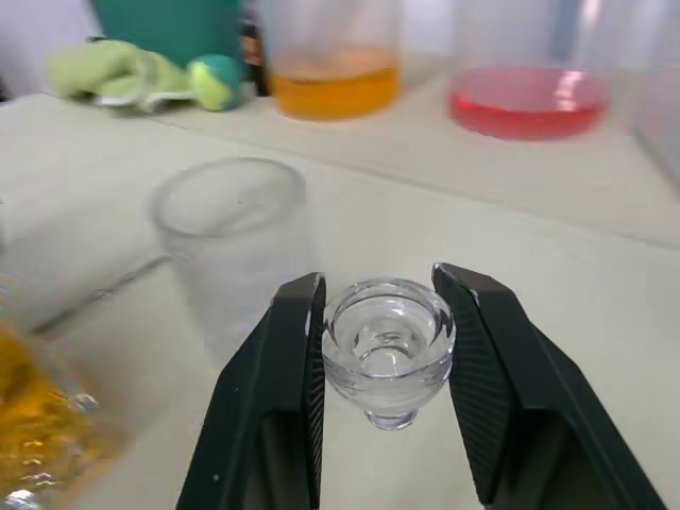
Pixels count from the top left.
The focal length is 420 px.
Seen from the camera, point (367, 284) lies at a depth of 0.094 m.
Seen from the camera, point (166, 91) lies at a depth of 0.522 m.
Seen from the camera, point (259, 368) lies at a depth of 0.063 m.
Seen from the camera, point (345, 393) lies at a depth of 0.084 m.
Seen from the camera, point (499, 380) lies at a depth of 0.061 m.
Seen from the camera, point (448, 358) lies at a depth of 0.078 m.
